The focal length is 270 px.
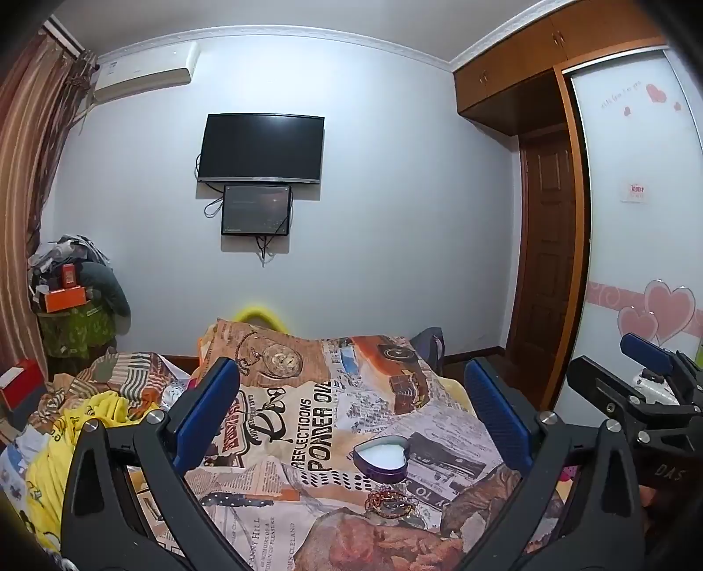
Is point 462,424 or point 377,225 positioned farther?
point 377,225

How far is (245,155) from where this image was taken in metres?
1.346

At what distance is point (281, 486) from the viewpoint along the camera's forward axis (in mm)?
292

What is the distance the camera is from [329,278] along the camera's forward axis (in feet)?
5.492

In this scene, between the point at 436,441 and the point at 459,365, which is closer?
the point at 436,441

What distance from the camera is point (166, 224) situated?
1.331 meters

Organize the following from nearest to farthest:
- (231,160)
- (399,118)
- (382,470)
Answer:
(382,470)
(231,160)
(399,118)

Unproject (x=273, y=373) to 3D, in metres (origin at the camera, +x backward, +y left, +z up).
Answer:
(-0.734, 0.231, -0.261)

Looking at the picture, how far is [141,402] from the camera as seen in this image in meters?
0.649

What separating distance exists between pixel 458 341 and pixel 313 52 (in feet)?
8.167

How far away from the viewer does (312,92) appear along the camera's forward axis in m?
1.441

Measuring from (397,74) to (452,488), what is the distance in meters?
2.286

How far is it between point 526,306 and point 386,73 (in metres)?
2.170

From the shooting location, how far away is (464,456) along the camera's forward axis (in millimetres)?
388

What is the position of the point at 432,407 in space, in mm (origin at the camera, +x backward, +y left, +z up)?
(-584, -192, -300)

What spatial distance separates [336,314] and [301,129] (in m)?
1.178

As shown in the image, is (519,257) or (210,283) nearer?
(210,283)

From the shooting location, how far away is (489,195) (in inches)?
76.41

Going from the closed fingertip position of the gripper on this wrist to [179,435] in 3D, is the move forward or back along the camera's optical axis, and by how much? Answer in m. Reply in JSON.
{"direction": "back", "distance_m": 0.070}

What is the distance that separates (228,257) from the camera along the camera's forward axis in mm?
1482

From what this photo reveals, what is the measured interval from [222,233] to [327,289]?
71.9cm

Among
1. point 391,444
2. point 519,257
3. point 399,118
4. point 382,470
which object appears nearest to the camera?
point 382,470

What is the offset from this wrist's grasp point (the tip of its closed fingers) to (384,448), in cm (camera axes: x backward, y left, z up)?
(-28.8, -5.8, -26.1)

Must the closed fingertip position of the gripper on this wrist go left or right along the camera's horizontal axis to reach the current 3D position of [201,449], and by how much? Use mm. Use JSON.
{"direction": "left", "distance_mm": 52}

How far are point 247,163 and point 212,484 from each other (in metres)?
1.517

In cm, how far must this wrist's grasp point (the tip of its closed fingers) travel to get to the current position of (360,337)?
97.6

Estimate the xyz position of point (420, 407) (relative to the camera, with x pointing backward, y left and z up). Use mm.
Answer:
(-597, -166, -304)
